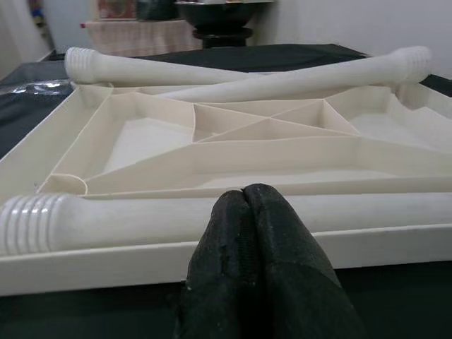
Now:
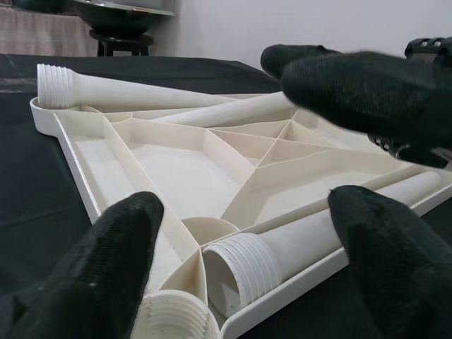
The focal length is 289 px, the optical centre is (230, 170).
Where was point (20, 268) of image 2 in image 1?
out of view
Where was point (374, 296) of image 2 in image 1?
on the gripper
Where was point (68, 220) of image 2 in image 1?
out of view
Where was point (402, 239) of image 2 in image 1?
on the gripper
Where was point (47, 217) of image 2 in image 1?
out of view
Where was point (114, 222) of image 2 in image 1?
on the gripper
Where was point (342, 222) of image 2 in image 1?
on the gripper
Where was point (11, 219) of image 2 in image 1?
out of view
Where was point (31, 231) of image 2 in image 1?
out of view
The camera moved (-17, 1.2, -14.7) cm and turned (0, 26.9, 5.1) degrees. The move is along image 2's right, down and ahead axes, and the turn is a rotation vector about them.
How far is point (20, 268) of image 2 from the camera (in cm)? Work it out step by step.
Match in image 1: out of view, so can't triangulate
Depth by eye ≈ 19.6 cm
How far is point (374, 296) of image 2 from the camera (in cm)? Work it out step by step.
Match in image 1: it moves with the camera, so can't triangulate
Depth by eye ≈ 6.9 cm
